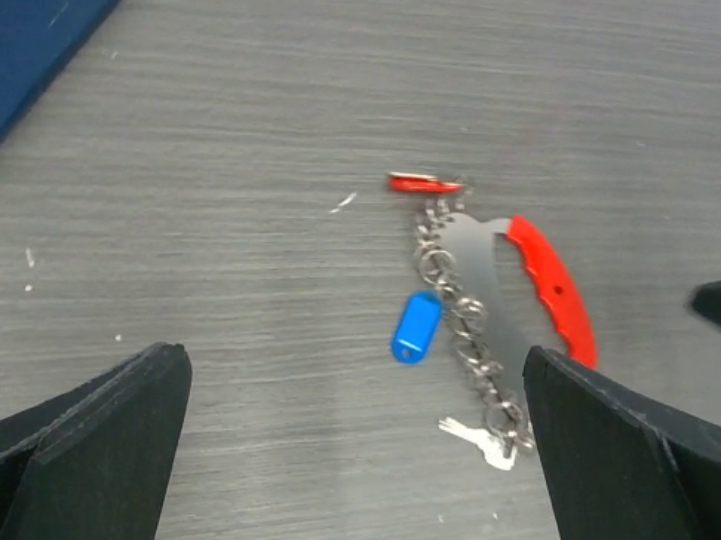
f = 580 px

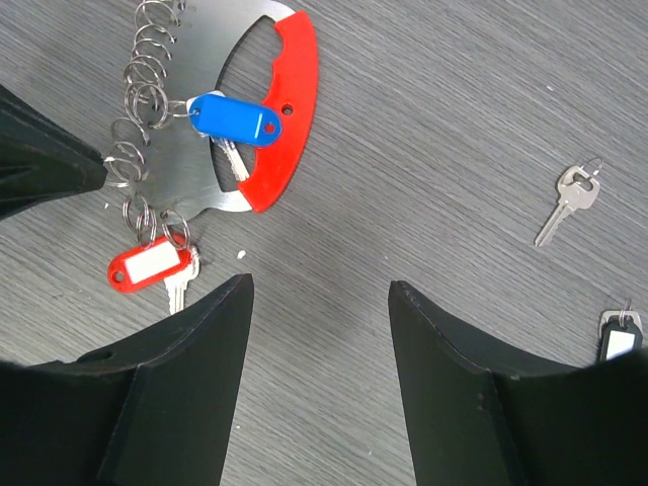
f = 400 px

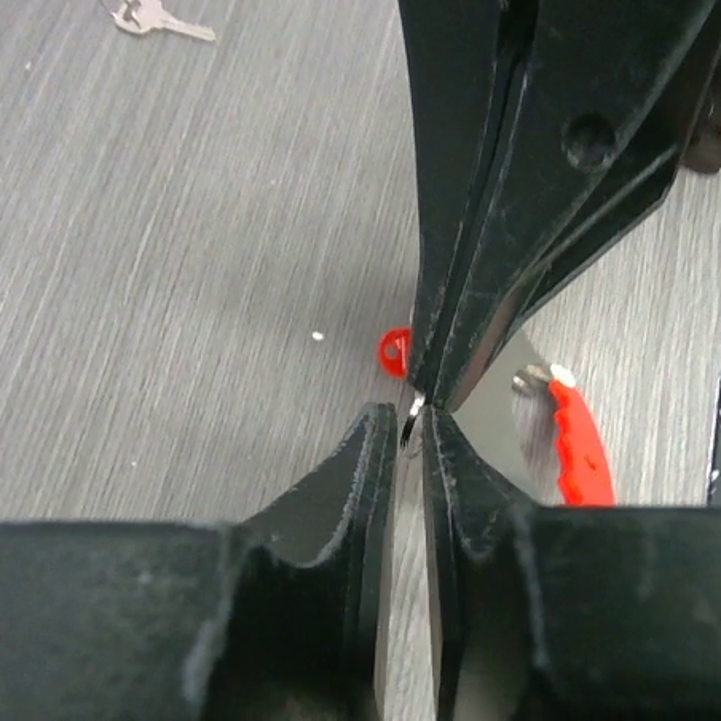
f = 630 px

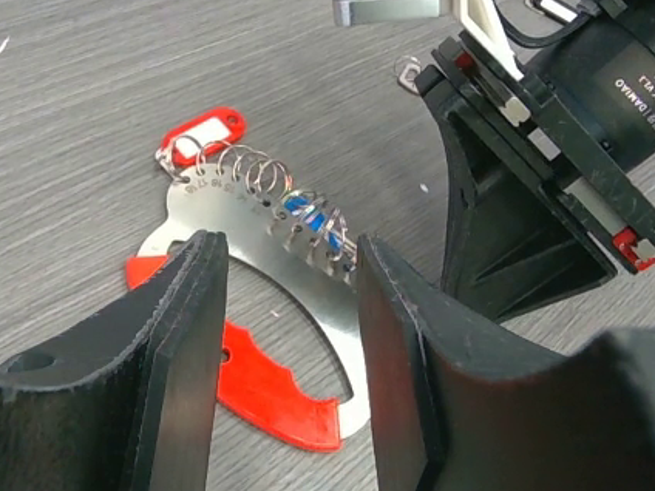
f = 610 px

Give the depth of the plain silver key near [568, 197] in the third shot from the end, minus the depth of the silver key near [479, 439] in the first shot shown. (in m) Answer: -0.125 m
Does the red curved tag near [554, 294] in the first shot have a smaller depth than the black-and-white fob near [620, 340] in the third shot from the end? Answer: no
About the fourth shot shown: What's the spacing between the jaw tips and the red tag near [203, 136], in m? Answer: 0.173 m
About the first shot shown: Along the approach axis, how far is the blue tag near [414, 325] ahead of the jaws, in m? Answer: 0.132 m
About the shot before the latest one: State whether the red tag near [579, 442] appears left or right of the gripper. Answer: right
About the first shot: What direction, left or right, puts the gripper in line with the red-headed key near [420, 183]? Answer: right
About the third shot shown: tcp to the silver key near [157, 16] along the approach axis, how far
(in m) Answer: 0.259 m
